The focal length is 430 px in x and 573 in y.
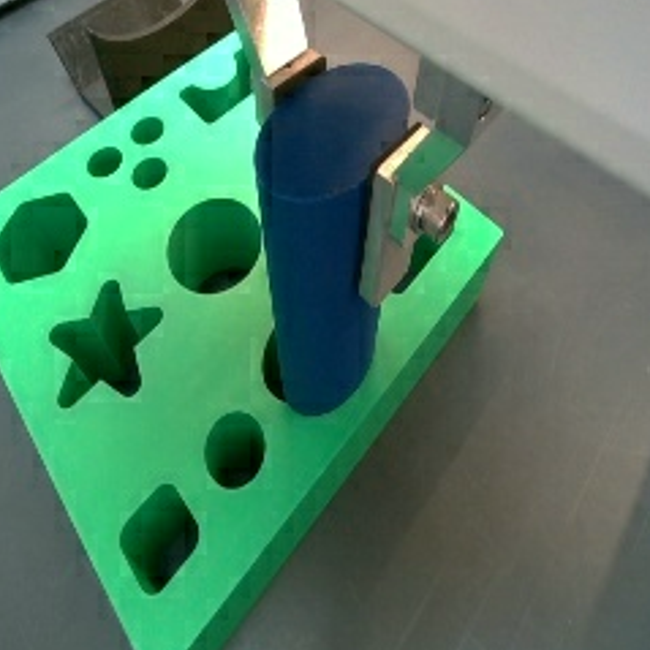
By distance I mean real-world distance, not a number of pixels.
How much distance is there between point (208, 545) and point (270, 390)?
68 mm

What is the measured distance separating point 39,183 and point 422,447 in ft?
0.844

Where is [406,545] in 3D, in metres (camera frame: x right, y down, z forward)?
(0.041, 0.084, 0.218)

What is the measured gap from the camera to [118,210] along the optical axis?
24.3cm

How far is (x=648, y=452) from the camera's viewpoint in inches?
9.49

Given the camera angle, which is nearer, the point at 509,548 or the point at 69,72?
the point at 509,548

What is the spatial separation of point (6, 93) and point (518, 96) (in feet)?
1.502

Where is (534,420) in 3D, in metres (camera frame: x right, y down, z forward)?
(0.119, 0.041, 0.247)

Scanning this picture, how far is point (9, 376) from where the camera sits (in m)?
0.197

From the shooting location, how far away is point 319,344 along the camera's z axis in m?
0.153

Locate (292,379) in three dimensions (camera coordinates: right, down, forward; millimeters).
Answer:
(-13, 17, 175)

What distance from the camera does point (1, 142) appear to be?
1.119ft

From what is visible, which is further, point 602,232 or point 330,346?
point 602,232

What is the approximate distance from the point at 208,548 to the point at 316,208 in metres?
0.116

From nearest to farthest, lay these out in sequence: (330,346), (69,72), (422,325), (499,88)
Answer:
(499,88), (330,346), (422,325), (69,72)

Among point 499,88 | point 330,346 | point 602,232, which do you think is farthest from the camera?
point 602,232

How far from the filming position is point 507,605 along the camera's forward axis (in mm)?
208

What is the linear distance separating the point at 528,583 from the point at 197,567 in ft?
0.522

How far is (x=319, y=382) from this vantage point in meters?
0.172

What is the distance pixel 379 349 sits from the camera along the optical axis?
207mm

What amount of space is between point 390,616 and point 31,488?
0.645 feet

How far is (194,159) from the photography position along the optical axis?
0.261 meters
